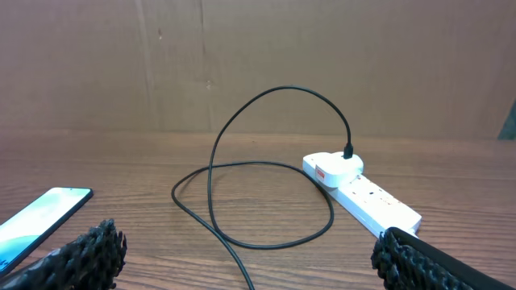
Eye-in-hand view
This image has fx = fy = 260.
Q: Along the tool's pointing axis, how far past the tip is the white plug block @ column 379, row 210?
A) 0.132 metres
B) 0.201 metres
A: B)
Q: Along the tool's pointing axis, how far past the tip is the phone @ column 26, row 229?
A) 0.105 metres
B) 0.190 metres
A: B)
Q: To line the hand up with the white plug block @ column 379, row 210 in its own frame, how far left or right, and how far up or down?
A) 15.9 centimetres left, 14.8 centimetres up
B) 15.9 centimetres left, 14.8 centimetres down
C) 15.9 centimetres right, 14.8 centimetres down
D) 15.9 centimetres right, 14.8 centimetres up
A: C)
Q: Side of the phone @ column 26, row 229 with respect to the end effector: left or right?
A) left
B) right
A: A)
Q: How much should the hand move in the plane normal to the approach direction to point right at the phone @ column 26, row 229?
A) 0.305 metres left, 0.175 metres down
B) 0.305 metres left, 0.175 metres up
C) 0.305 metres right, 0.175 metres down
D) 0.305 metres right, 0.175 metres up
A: A)
